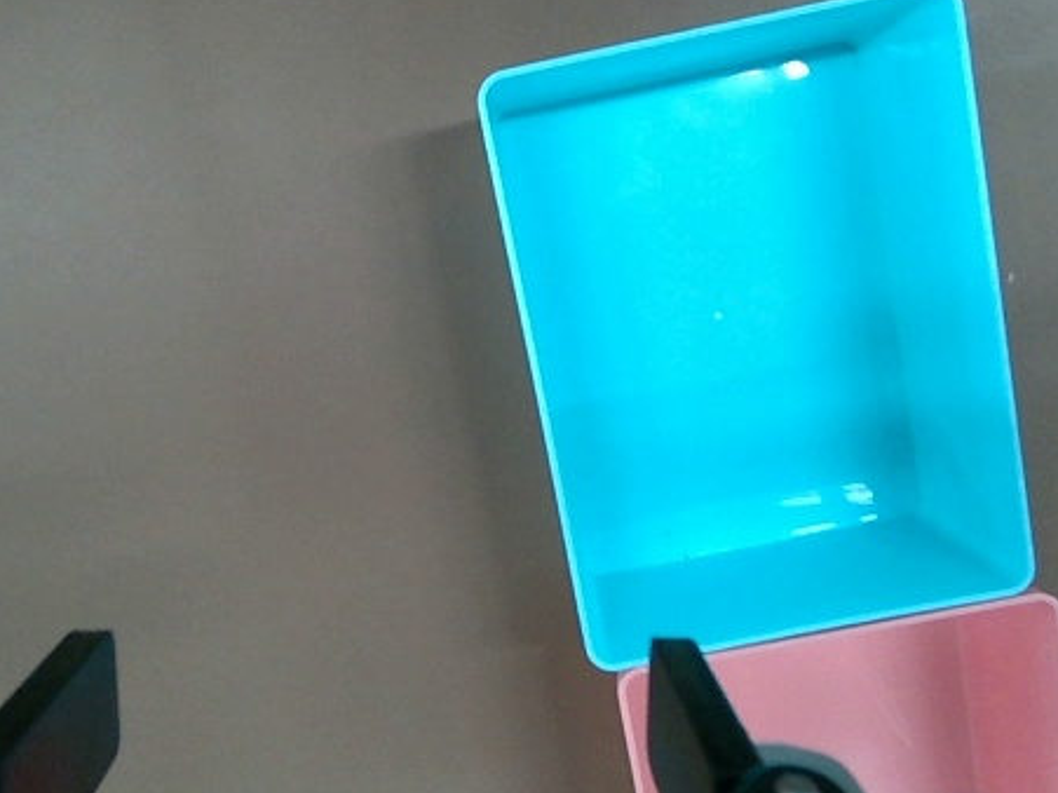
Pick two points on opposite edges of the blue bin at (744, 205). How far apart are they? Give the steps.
Physical size ≈ 25.4 cm
Edges: (534, 374), (999, 282)
Size in pixels = √((999 - 534)² + (374 - 282)²) = 474 px
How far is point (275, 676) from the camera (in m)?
0.58
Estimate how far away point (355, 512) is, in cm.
56.9
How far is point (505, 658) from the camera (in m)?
0.58
